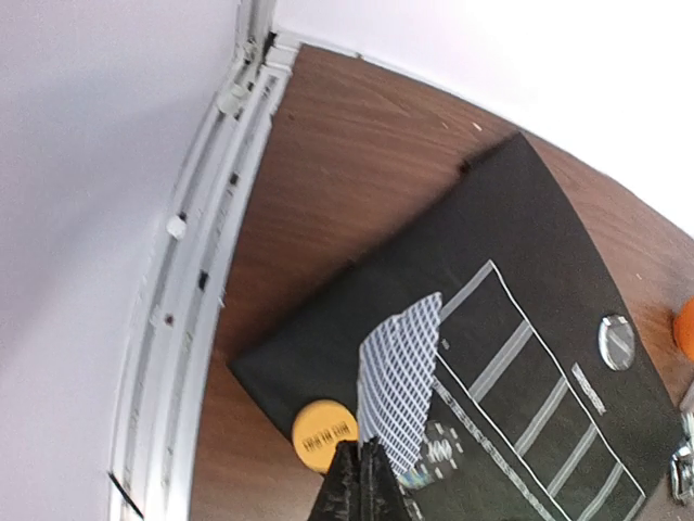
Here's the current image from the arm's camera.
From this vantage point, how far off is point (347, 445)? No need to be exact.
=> Depth: 9 cm.
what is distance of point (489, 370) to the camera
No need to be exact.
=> The depth is 29 cm.
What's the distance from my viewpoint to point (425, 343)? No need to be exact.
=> Its depth is about 11 cm.
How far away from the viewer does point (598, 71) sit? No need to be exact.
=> Roughly 28 cm from the viewpoint.
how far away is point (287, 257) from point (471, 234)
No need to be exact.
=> The distance is about 16 cm.
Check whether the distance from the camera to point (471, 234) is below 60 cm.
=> yes
